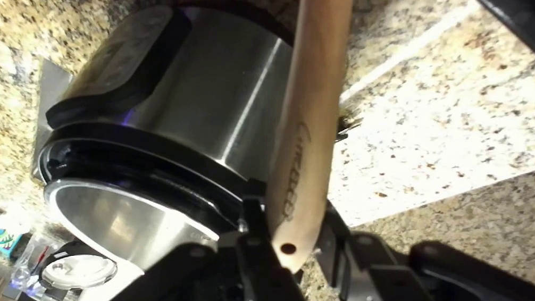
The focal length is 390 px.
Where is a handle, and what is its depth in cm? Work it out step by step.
Position in the image: (300, 173)
Opposite edges: (283, 129), (335, 136)
Size in the image = √((335 - 283)² + (136 - 129)²) = 52 px
Actual size ≈ 2.0 cm
Depth = focal length × actual size / size in the image = 390 × 2.0 / 52 = 15.0 cm
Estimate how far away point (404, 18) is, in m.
0.315
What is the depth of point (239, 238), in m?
0.129
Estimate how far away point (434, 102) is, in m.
0.371
